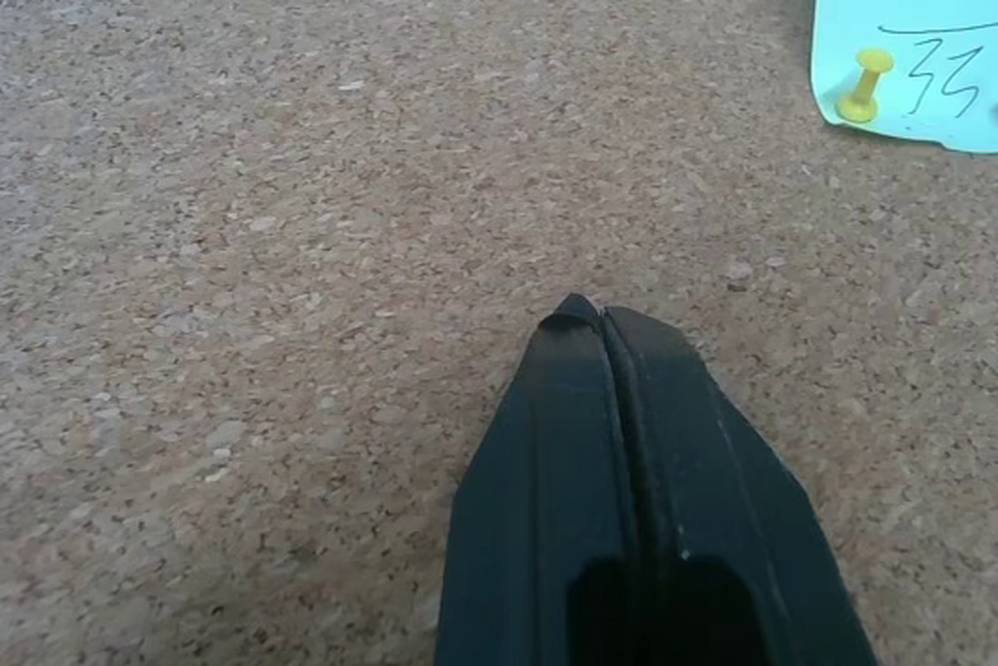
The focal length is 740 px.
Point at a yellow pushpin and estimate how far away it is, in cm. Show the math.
Pixel: (858, 107)
Edge pixels: (852, 120), (876, 49)
Size in pixels = sqrt((876 - 852)**2 + (120 - 49)**2) = 75 px
Physical size ~ 1.4 cm
Distance = focal length * physical size / size in pixels = 740 * 1.4 / 75 = 13.8 cm
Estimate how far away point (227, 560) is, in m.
0.08
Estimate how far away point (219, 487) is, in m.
0.09
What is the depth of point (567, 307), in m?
0.11
